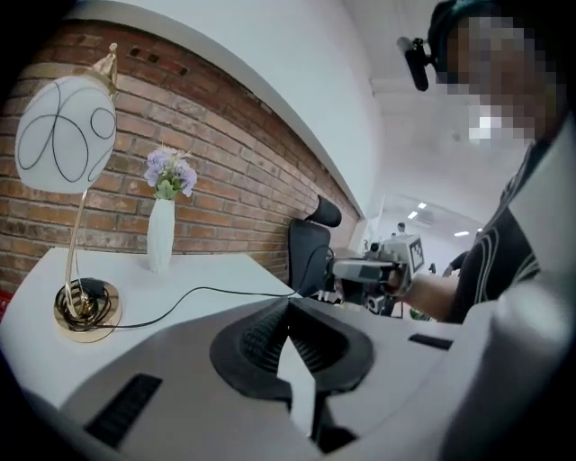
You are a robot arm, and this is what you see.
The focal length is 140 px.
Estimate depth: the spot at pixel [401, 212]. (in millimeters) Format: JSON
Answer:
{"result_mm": 4132}
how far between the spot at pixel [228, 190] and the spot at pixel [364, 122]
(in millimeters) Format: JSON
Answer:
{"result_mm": 1471}
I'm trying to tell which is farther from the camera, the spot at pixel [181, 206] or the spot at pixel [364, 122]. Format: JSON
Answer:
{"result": "spot at pixel [364, 122]"}
